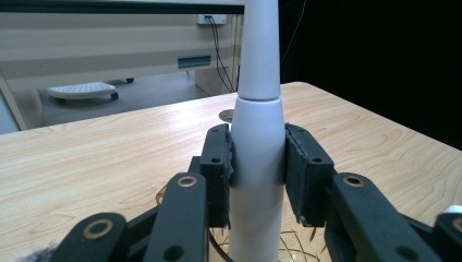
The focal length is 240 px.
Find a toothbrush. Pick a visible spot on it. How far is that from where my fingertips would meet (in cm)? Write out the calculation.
Where the fingertips would meet: at (251, 146), depth ≈ 11.4 cm
Toothbrush: at (260, 109), depth ≈ 9.0 cm
Forward = object depth - fingertip depth = 9.0 - 11.4 = -2.4 cm
Right of the fingertips ≈ 0.2 cm
Down from the fingertips ≈ -1.6 cm
Distance = √(forward² + right² + down²) = √((-2.4)² + 0.2² + (-1.6)²) = 2.9 cm
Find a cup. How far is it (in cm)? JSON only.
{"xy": [257, 166], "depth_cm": 9.3}
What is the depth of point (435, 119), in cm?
85.6
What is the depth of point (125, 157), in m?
0.284
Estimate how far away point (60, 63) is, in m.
1.052
